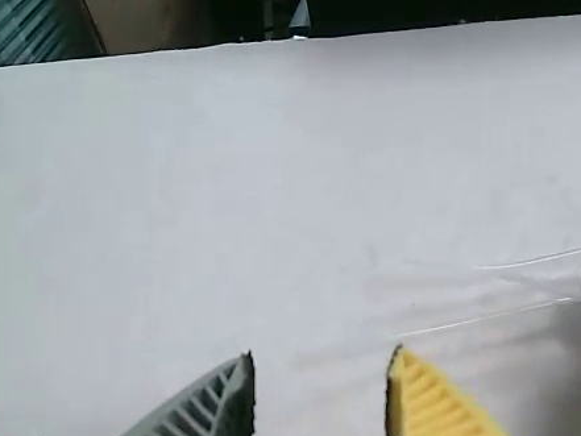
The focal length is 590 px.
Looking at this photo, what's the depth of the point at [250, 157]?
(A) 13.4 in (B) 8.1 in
A
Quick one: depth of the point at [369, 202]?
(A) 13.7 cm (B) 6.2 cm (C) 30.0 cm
C
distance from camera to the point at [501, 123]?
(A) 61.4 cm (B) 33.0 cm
B
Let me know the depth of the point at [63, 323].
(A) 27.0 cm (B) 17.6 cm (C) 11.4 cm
A
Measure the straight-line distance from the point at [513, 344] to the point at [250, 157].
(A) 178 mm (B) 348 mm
A
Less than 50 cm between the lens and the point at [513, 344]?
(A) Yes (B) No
A
